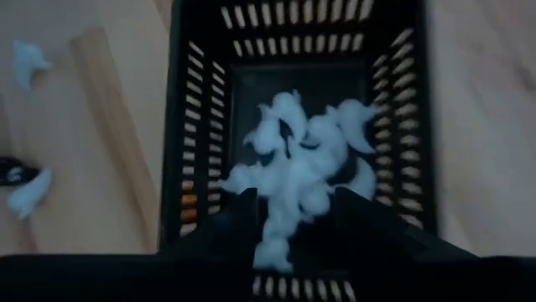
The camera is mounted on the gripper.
Which way must you shift to be aligned with the white ghost at pixel (25, 197): left or right?
left

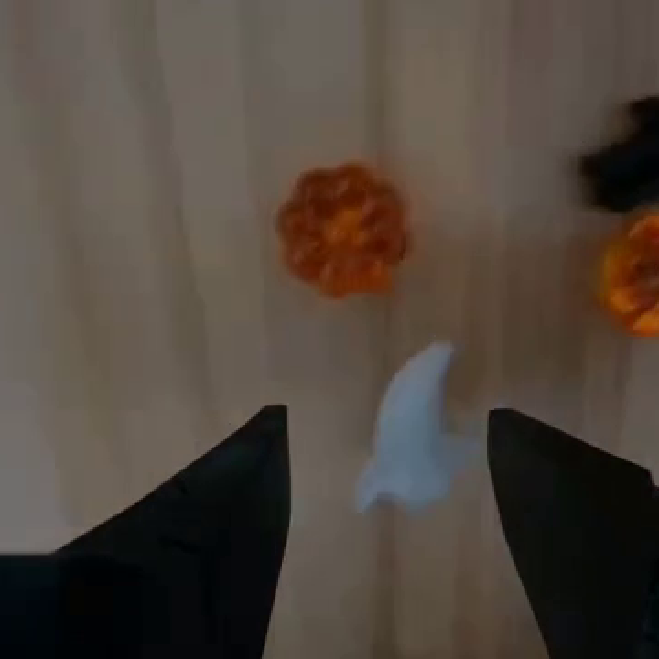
Which way must you shift to be aligned with the orange pumpkin trinket at pixel (341, 213): left or right?
left

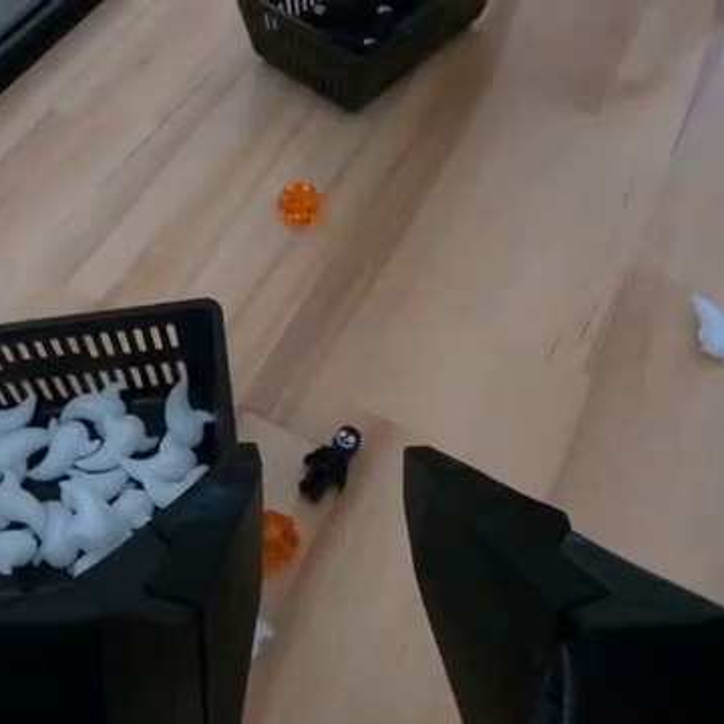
Which way must you shift to be aligned with the basket at pixel (348, 77): left or right?
right

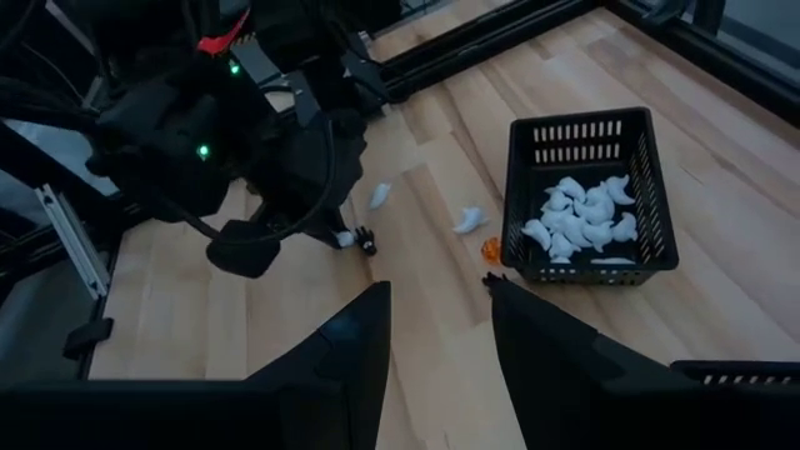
Which way must you shift to be aligned with the basket at pixel (590, 148): left or right?
right

